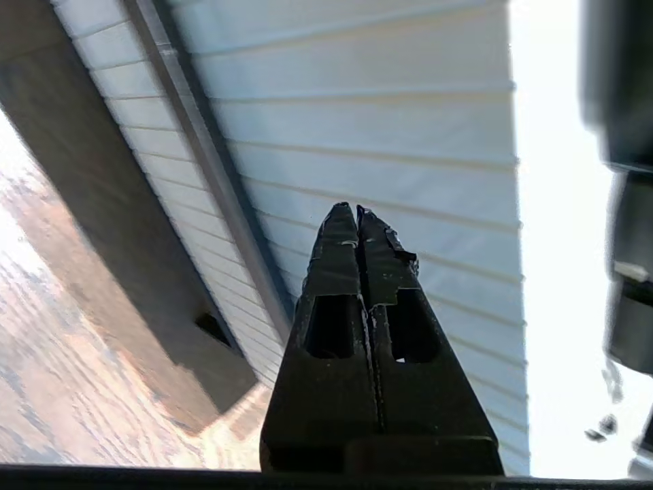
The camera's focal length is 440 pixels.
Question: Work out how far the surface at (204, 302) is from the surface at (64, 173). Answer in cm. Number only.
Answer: 22.2

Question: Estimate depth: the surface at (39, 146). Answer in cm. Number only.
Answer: 39.1

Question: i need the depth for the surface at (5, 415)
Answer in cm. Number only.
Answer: 41.2

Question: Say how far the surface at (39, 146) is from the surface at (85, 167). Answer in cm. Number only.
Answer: 4.2

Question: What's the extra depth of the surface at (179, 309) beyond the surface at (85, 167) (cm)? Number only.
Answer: 10.6

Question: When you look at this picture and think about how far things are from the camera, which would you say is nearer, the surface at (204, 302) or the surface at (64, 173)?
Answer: surface at (64, 173)

